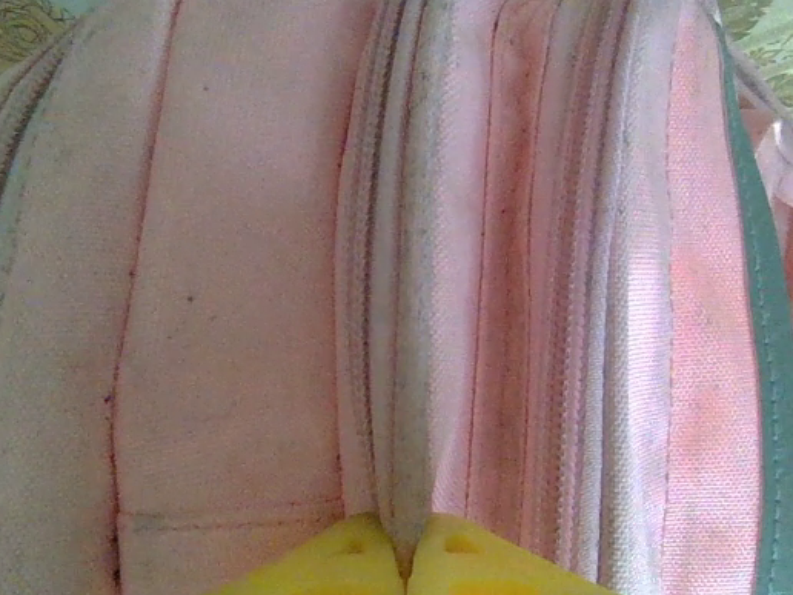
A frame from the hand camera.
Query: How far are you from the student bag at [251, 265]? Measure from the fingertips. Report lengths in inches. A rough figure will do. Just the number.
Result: 2
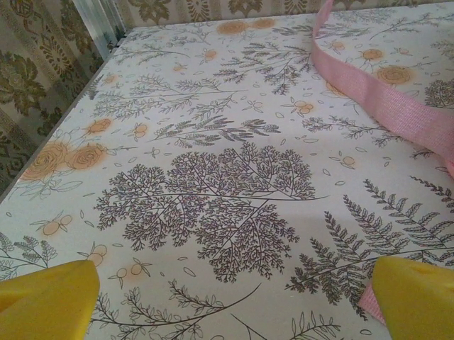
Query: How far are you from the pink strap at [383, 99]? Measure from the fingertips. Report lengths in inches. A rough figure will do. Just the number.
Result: 7
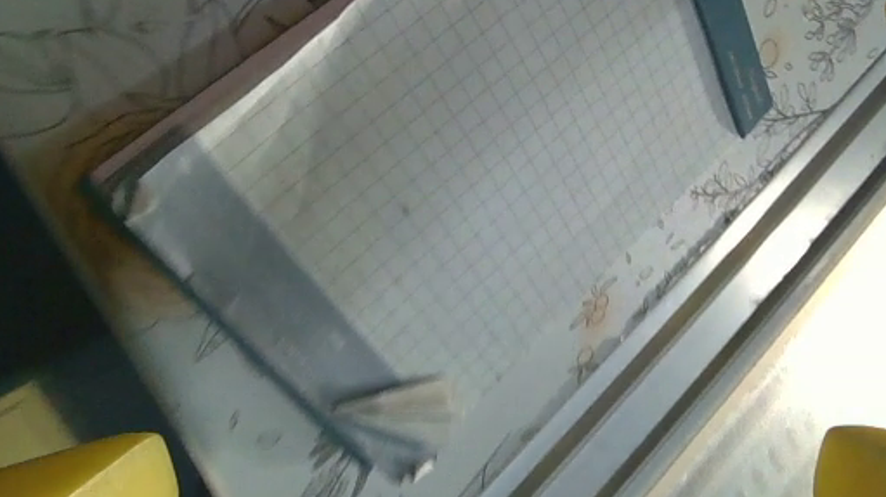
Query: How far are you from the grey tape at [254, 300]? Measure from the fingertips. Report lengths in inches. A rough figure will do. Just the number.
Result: 2
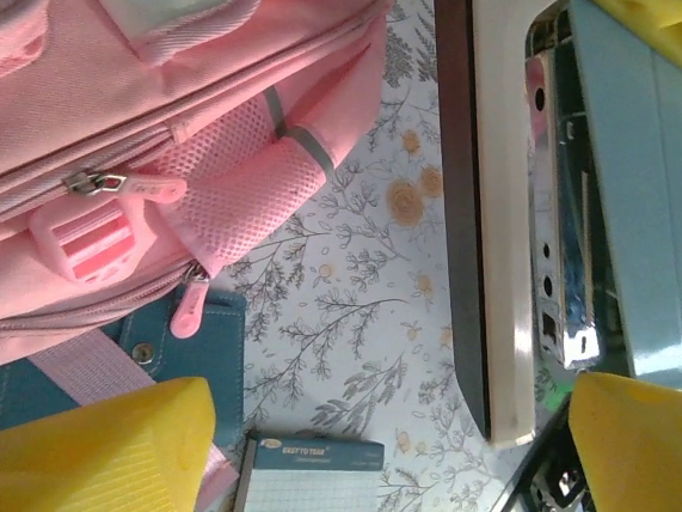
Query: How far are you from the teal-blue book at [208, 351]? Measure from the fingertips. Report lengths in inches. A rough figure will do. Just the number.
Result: 7
